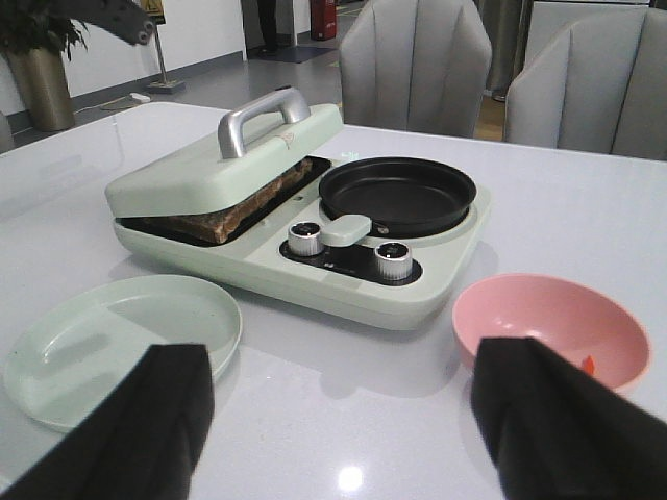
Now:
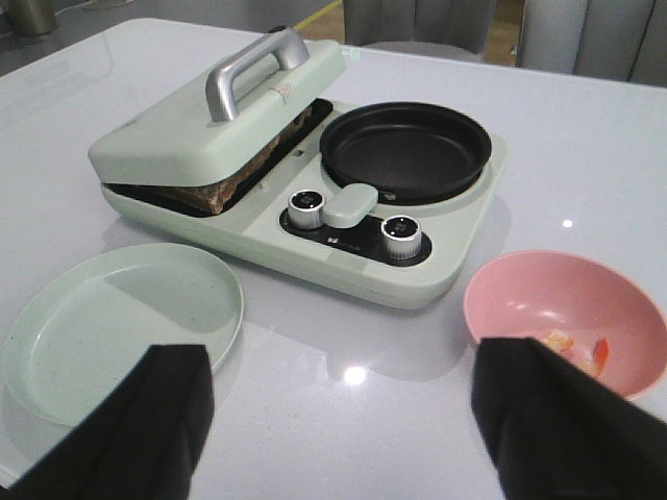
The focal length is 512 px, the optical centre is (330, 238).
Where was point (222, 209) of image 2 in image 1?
[226, 240]
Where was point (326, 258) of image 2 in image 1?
[322, 279]
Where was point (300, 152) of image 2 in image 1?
[300, 197]
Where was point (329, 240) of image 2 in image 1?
[326, 264]
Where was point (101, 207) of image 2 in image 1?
[110, 250]
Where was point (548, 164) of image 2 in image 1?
[532, 217]
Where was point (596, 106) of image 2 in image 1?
[575, 172]
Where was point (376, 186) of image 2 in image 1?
[370, 217]
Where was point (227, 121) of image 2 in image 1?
[236, 158]
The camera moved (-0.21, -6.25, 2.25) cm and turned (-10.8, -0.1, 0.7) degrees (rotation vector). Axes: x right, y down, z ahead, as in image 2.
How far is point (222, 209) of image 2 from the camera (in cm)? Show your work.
Match in image 1: (226, 240)
Lens distortion: small
Corrected for the turn = (226, 240) rotated by (10.8, 0.1, -0.7) degrees = (225, 144)
Disparity in y = 144 - 209 = -65 px
Pixels from centre = 144 - 238 = -94 px
Depth = (focal length · move down - pixels from centre · move ahead) / disparity = (512 · (-6.25) - (-94) · 2.25) / (-65) = (-3200 - (-211.5)) / (-65) = -2988.5 / (-65) = 46.0 cm
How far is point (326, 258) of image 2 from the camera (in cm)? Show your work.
Match in image 1: (322, 279)
Lens distortion: small
Corrected for the turn = (322, 279) rotated by (10.8, 0.1, -0.7) degrees = (323, 182)
Disparity in y = 182 - 258 = -76 px
Pixels from centre = 182 - 238 = -56 px
Depth = (focal length · move down - pixels from centre · move ahead) / disparity = (512 · (-6.25) - (-56) · 2.25) / (-76) = (-3200 - (-126)) / (-76) = -3074 / (-76) = 40.4 cm
